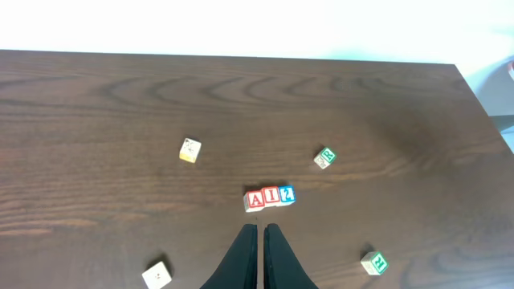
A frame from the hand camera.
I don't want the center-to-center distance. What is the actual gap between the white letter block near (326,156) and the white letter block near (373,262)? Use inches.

7

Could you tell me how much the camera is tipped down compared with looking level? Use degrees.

60

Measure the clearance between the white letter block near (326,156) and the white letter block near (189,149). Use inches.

9

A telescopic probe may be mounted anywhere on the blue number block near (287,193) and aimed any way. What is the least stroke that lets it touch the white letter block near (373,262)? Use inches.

7

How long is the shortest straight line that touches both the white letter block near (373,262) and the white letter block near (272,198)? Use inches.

7

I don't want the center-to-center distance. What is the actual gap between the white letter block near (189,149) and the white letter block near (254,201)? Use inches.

4

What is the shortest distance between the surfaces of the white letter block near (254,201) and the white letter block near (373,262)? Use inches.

8

